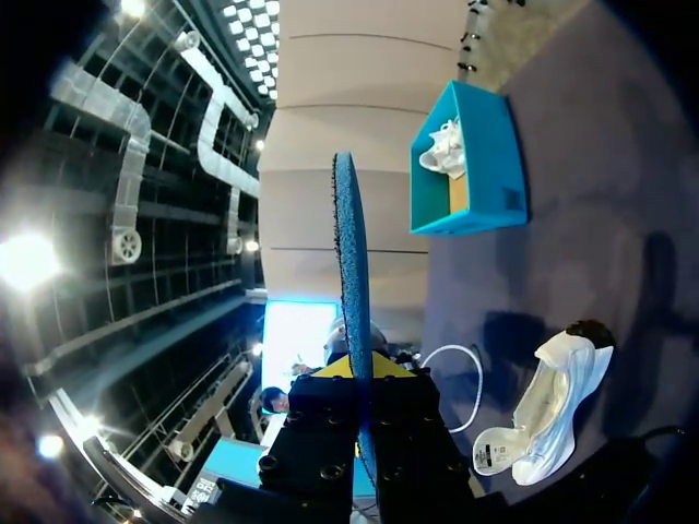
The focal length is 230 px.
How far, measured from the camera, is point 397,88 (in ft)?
5.47

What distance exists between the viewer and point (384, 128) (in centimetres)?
177.4

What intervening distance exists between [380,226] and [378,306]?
0.75 metres

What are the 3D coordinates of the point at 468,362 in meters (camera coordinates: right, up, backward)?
(0.288, -0.263, -0.558)

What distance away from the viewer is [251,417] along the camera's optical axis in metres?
4.53

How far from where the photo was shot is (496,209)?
343 millimetres

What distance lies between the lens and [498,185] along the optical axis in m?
0.34

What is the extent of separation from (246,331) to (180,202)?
366.4cm

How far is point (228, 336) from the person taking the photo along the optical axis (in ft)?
15.55

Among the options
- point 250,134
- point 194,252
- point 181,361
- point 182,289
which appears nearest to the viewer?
point 181,361

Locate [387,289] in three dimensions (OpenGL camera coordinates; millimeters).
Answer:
(203, -192, -2093)

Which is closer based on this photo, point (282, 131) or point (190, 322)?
point (282, 131)

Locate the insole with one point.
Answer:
(350, 261)

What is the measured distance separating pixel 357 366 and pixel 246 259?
6212 millimetres

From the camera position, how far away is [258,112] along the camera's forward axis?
4.28 m

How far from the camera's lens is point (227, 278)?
501.4 centimetres

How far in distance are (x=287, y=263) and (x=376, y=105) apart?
1.72 meters

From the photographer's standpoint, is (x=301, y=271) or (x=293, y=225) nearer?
(x=293, y=225)
